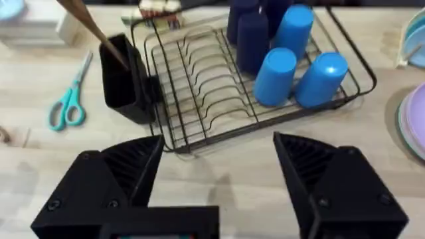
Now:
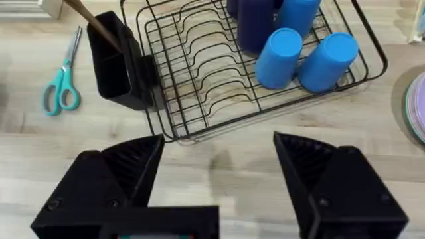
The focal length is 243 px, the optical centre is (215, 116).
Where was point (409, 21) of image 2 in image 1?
[394, 48]
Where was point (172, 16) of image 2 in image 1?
[177, 42]
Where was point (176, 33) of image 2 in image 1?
[180, 57]
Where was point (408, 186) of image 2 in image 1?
[410, 202]
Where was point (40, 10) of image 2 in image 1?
[56, 37]
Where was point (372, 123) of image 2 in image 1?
[368, 139]
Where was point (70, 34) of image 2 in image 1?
[81, 58]
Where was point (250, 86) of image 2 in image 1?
[248, 103]
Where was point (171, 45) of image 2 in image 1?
[175, 67]
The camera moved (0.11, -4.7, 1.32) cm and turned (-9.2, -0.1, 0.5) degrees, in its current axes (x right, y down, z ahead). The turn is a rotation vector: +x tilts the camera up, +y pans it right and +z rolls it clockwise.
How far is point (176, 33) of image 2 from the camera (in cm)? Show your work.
In image 1: (180, 57)
Lens distortion: small
Corrected for the turn = (180, 57) rotated by (9.2, 0.1, -0.5) degrees = (178, 14)
Parallax in y = 14 − 33 = -19 px
Pixels from centre = 14 − 116 = -102 px
Depth = (focal length × move down − pixels from centre × move ahead) ÷ parallax = (243 × (-4.7) − (-102) × 1.32) ÷ (-19) = (-1142.1 − (-134.64)) ÷ (-19) = -1007.46 ÷ (-19) = 53.0 cm
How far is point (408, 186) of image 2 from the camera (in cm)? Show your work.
In image 1: (410, 202)
Lens distortion: small
Corrected for the turn = (410, 202) rotated by (9.2, 0.1, -0.5) degrees = (403, 159)
Parallax in y = 159 − 186 = -27 px
Pixels from centre = 159 − 116 = 43 px
Depth = (focal length × move down − pixels from centre × move ahead) ÷ parallax = (243 × (-4.7) − 43 × 1.32) ÷ (-27) = (-1142.1 − 56.76) ÷ (-27) = -1198.86 ÷ (-27) = 44.4 cm
